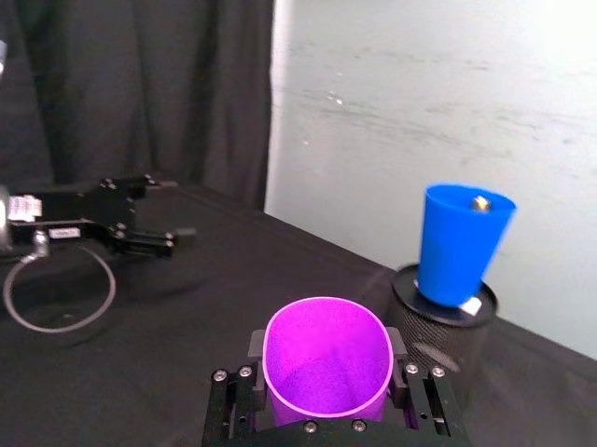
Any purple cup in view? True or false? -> true
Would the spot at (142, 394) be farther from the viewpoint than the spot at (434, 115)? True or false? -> false
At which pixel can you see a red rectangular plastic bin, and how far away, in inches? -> I can't answer that: there isn't a red rectangular plastic bin in the photo.
